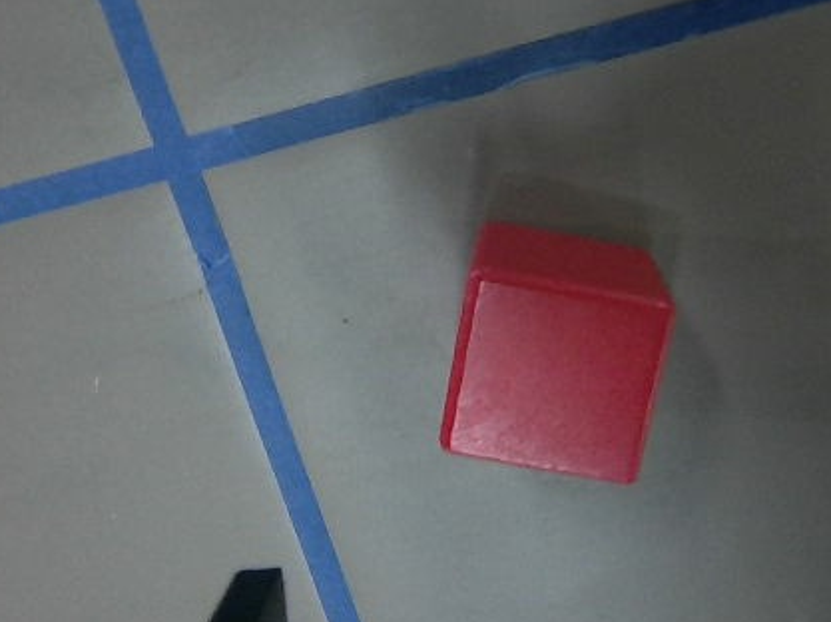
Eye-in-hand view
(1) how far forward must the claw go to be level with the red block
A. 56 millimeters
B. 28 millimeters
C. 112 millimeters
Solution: A. 56 millimeters
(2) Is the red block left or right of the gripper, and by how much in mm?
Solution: 5 millimeters right
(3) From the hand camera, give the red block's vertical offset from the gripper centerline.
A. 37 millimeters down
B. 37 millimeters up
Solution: B. 37 millimeters up
